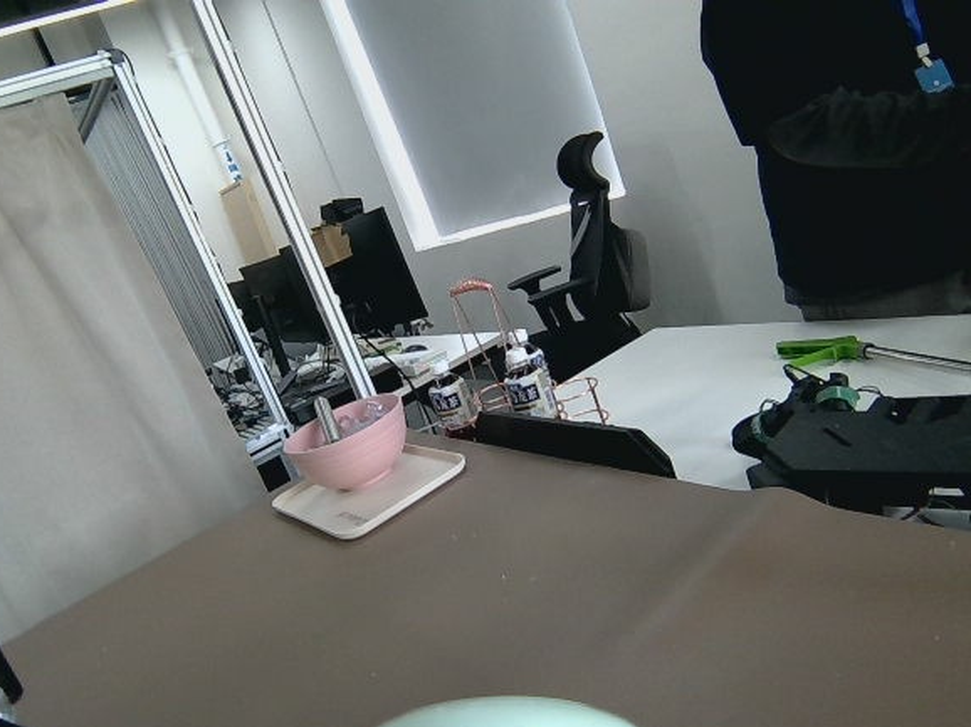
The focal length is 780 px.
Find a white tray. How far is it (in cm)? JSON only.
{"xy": [345, 516], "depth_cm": 109.7}
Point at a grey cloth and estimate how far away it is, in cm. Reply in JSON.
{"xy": [69, 445], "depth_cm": 171.1}
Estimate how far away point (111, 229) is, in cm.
175.5
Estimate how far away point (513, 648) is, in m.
0.67
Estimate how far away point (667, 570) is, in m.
0.69
